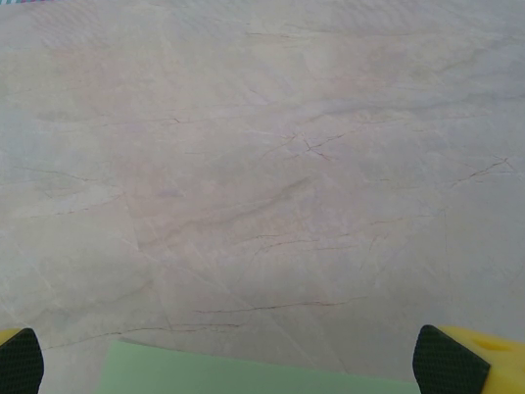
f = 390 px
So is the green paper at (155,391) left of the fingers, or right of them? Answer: Left.
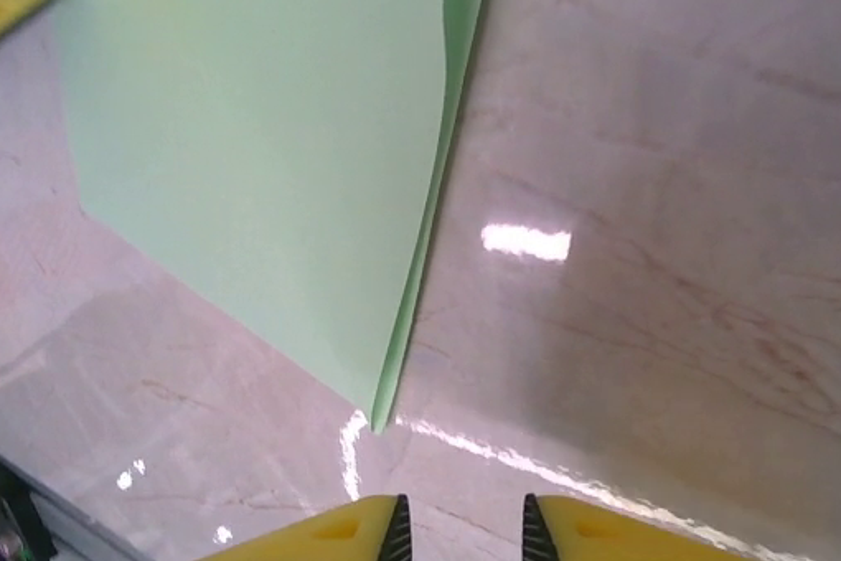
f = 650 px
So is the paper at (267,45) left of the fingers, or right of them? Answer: Left.
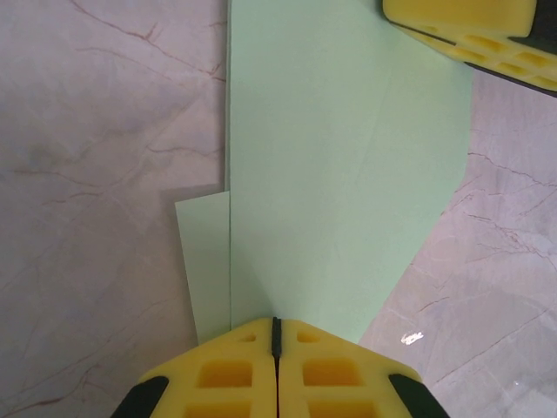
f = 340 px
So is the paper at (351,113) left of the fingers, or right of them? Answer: Right.
